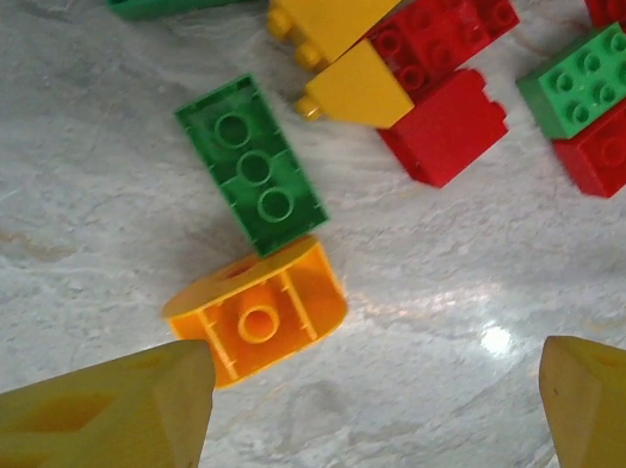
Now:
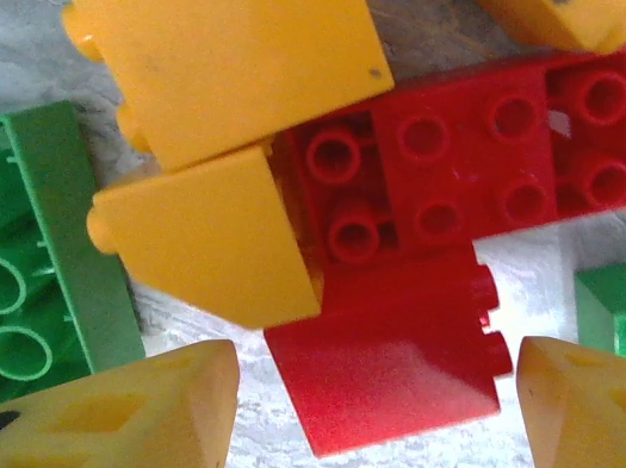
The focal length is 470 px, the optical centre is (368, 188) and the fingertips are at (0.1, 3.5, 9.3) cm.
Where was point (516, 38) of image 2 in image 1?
out of view
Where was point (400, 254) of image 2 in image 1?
[434, 79]
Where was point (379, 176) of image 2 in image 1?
[409, 48]
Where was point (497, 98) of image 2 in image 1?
out of view
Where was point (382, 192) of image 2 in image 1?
[413, 55]
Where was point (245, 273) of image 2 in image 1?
[378, 97]
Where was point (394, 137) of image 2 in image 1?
[411, 25]
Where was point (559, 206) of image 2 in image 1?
[490, 35]
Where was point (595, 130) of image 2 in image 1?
out of view
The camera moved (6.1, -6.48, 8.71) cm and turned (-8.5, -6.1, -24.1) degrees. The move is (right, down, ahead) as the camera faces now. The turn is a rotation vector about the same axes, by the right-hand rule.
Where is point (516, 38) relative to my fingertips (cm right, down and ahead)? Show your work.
In image 1: out of view, so can't triangulate
Depth by eye: about 9.5 cm
Right of the camera = (x - centre x) * depth / focal length = (516 - 368) * 9.5 / 470 = 3.0 cm
Down from the camera = (y - centre y) * depth / focal length = (38 - 188) * 9.5 / 470 = -3.0 cm
Offset = (right, down, depth) - fingertips = (3.0, -3.0, 9.5) - (0.1, 3.5, 9.3) = (2.9, -6.5, 0.2) cm
Is that point where the fingertips would close? no
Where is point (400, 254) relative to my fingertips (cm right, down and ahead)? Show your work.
In image 1: (434, 79)
Lens distortion: small
Corrected for the turn = (434, 79) rotated by (8.5, 6.1, 24.1) degrees = (546, 51)
Disparity in y = 51 - 254 = -203 px
Pixels from centre = 51 - 188 = -137 px
Depth = (focal length * move down - pixels from centre * move ahead) / disparity = (470 * (-6.48) - (-137) * 8.71) / (-203) = (-3045.6 - (-1193.27)) / (-203) = -1852.33 / (-203) = 9.1 cm
Right of the camera = (x - centre x) * depth / focal length = (400 - 368) * 9.1 / 470 = 0.6 cm
Down from the camera = (y - centre y) * depth / focal length = (254 - 188) * 9.1 / 470 = 1.3 cm
Offset = (right, down, depth) - fingertips = (0.6, 1.3, 9.1) - (0.1, 3.5, 9.3) = (0.5, -2.2, -0.2) cm
Is that point where the fingertips would close? no
